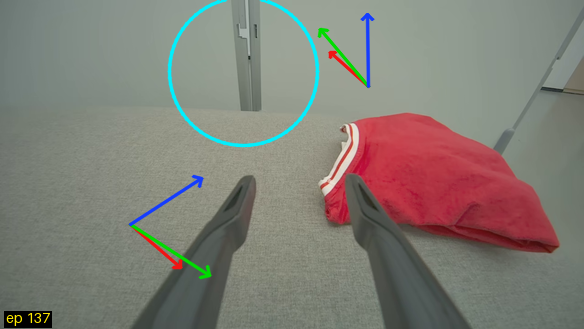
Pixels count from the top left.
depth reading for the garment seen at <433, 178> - 0.23 metres
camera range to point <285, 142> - 0.35 metres
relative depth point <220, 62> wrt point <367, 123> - 0.39 metres
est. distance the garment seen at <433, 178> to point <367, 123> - 0.12 metres
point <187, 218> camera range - 0.22 metres
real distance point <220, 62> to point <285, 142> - 0.50 metres
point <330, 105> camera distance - 0.80 metres
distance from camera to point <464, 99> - 0.77 metres
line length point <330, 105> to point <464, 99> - 0.47 metres
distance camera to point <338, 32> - 0.67 metres
